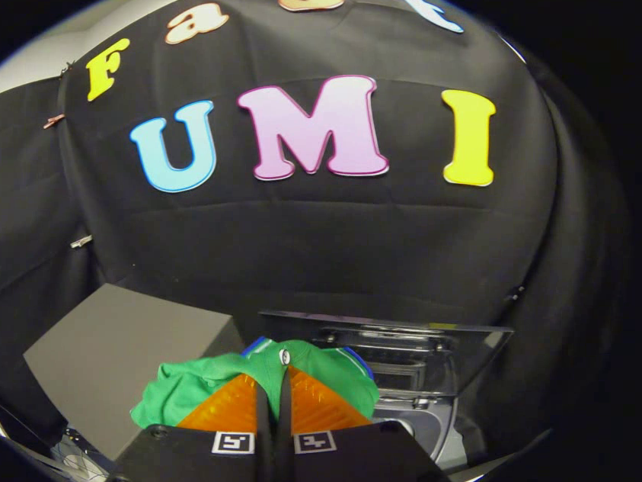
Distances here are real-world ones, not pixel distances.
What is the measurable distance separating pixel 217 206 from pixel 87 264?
0.765 m

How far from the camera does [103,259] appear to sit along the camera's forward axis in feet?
2.918

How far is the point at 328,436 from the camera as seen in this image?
0.059 metres

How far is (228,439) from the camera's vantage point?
52 millimetres

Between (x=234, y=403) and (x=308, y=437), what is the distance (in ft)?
0.144

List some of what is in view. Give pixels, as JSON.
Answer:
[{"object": "plain grey box", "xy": [129, 355]}, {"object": "black cloth wall", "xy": [315, 236]}]

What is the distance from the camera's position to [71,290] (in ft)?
2.187

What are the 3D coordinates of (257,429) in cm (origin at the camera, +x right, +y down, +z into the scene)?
(-2.0, 8.1, 6.5)

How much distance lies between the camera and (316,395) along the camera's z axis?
0.097m

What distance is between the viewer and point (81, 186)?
0.746 meters

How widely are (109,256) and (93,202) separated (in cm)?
33.2

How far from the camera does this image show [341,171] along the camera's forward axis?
67.2 cm

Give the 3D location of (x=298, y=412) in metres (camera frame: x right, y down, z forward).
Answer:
(-0.006, 0.082, 0.082)

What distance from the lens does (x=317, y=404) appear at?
0.289 feet
